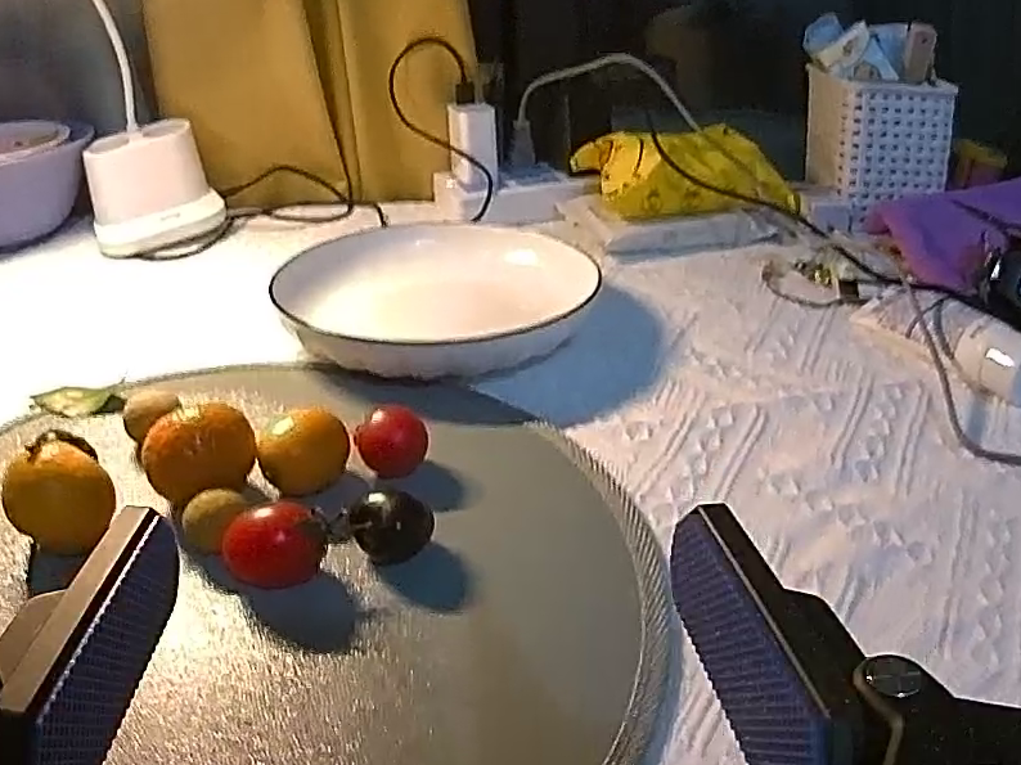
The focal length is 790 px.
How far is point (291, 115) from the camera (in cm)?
61.7
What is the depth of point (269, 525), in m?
0.25
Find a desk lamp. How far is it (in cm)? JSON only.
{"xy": [152, 199], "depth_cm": 58.9}
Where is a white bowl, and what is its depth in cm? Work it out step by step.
Position in the image: (395, 298)
Endpoints: (279, 311), (599, 290)
Apparent size = sqrt((599 - 279)^2 + (311 - 290)^2) = 321 px
Physical size ≈ 17.1 cm
Depth = focal length * physical size / apparent size = 790 * 17.1 / 321 = 42.1 cm
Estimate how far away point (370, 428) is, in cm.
30.2
